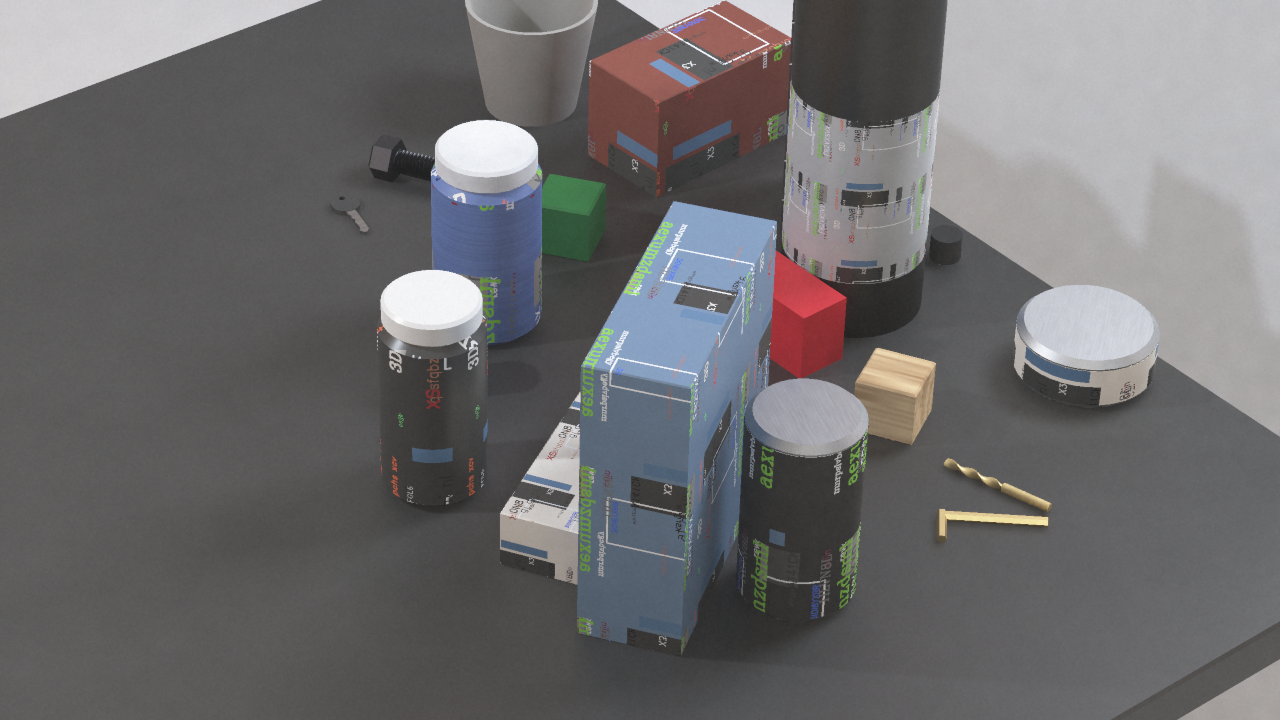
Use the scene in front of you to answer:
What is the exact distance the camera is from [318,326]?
208.7cm

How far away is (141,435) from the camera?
199.7cm

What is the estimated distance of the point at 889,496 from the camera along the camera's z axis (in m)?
1.967

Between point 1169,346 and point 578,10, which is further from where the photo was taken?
point 1169,346

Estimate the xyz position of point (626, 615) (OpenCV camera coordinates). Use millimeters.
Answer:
(-7, 137, 1846)

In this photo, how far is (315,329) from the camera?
2.084 m

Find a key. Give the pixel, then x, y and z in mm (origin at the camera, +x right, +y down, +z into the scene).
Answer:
(350, 210), at (-183, -95, 2183)

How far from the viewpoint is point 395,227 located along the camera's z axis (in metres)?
2.174

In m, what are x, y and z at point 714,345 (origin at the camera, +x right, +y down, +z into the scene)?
(0.038, -0.007, 1.776)

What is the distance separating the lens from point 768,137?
225.9cm

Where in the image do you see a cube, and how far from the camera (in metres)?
(896, 394), 1.987 metres

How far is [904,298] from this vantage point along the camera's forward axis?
2.087 metres

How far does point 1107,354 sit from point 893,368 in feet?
0.422

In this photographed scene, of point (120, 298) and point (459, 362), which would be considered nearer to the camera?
point (459, 362)

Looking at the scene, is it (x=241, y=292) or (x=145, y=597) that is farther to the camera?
(x=241, y=292)

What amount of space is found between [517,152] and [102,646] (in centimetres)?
38.9

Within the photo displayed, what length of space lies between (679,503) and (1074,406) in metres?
0.347

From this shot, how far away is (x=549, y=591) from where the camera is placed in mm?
1893

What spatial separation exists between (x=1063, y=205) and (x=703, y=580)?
891 millimetres
